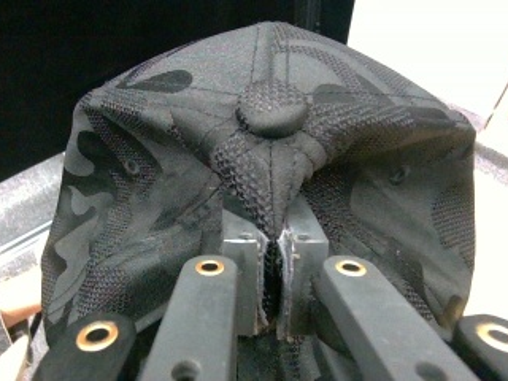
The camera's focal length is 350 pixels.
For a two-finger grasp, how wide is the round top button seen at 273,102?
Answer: It's about 1.9 cm across.
